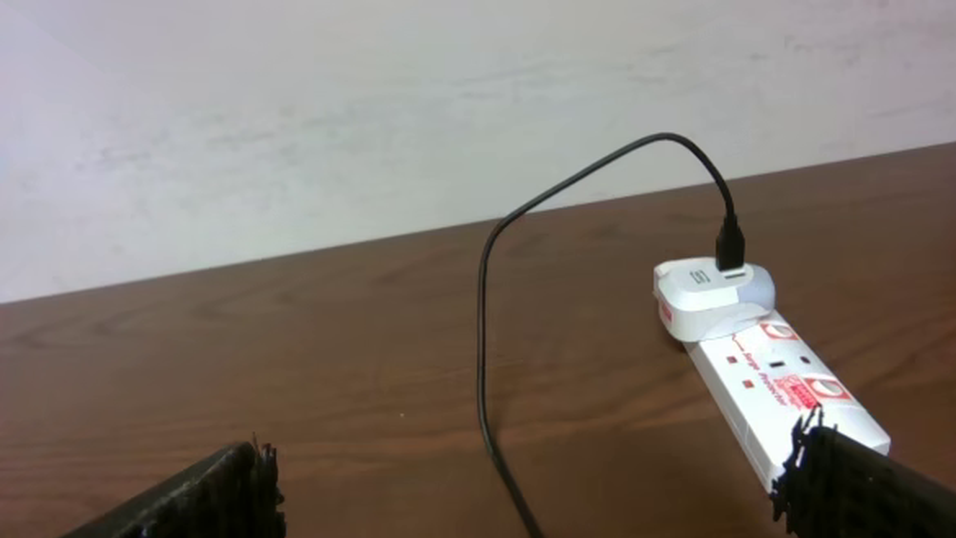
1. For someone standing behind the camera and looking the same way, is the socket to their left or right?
right
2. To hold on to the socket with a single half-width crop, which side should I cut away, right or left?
left
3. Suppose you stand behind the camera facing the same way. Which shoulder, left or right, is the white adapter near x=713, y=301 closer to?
right
